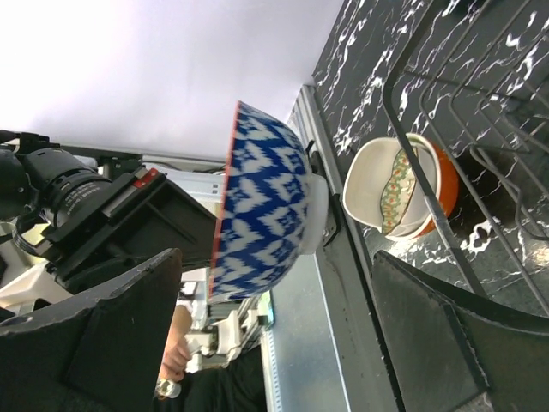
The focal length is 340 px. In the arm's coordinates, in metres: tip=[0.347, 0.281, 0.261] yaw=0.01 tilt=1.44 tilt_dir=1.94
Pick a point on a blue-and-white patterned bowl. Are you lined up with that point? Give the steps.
Blue-and-white patterned bowl: at (262, 222)
Going straight down, the gripper lands at: (273, 253)
Error right in the image ≈ 0.003 m
Error up in the image ≈ 0.013 m
Image right, in the arm's axes = (cos(yaw), sin(yaw)) = (cos(0.01), sin(0.01)) = (1.000, 0.010)
Image up, in the arm's axes = (-sin(yaw), cos(yaw)) = (-0.010, 1.000)
Move = error right × image right + error up × image up = 0.003 × (1.000, 0.010) + 0.013 × (-0.010, 1.000) = (0.003, 0.013) m
Target = tip + move = (0.347, 0.281) + (0.003, 0.013) = (0.350, 0.294) m
Length of the move = √(0.003² + 0.013²) = 0.013 m
Lined up (within 0.02 m)? 0.013 < 0.02, so yes
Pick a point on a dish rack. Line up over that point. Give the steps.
Dish rack: at (491, 98)
Going straight down, the gripper lands at: (273, 253)
Error right in the image ≈ -0.049 m, after correcting for the viewing angle (in raw pixels, the point is right of the landing spot)
Error up in the image ≈ 0.179 m
Image right, in the arm's axes = (cos(yaw), sin(yaw)) = (cos(0.01), sin(0.01)) = (1.000, 0.010)
Image up, in the arm's axes = (-sin(yaw), cos(yaw)) = (-0.010, 1.000)
Move = error right × image right + error up × image up = -0.049 × (1.000, 0.010) + 0.179 × (-0.010, 1.000) = (-0.051, 0.179) m
Target = tip + move = (0.347, 0.281) + (-0.051, 0.179) = (0.296, 0.460) m
Length of the move = √((-0.051)² + 0.179²) = 0.186 m
Lined up before the move (within 0.02 m)? 0.186 ≥ 0.02, so no
